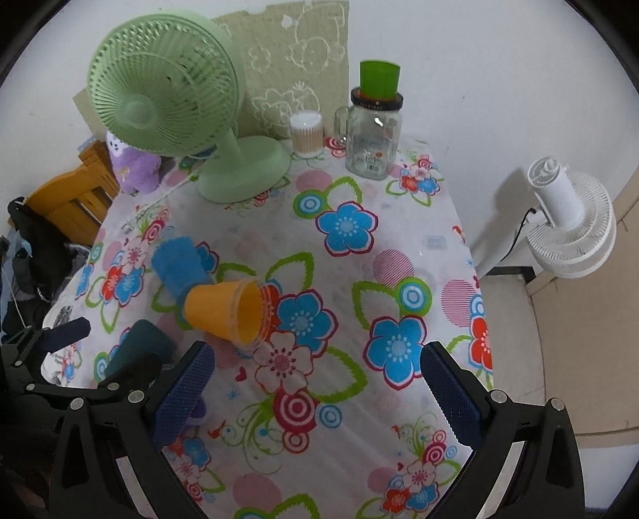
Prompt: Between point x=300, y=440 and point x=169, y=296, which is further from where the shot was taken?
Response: point x=169, y=296

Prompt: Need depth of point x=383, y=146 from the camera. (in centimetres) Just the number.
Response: 31.1

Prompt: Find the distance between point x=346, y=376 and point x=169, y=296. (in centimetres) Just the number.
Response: 26.3

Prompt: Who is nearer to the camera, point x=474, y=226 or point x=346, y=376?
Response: point x=346, y=376

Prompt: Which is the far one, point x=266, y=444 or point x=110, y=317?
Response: point x=110, y=317

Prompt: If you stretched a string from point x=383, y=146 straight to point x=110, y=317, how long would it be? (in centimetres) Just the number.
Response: 51.1

